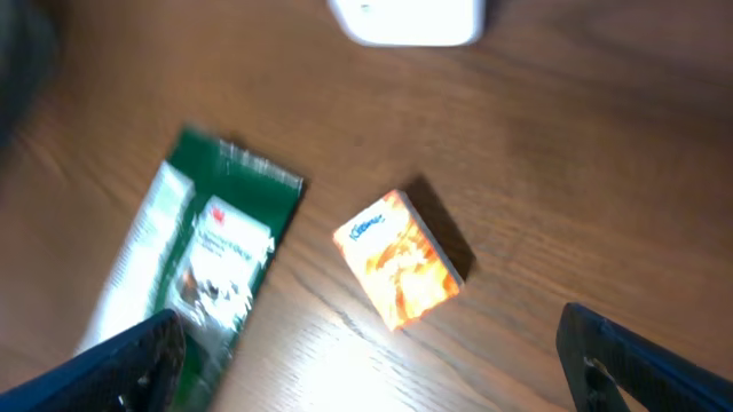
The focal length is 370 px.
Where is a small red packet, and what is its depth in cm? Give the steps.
Location: (403, 269)
Endpoints: (364, 209), (429, 309)
Size in pixels = √((429 − 364)² + (309 − 209)²) = 119 px
Real size ≈ 7.4 cm
Depth = focal length × real size ÷ size in pixels = 370 × 7.4 ÷ 119 = 23.0 cm
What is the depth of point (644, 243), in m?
0.206
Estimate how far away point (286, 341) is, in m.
0.284
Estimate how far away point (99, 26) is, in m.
0.385
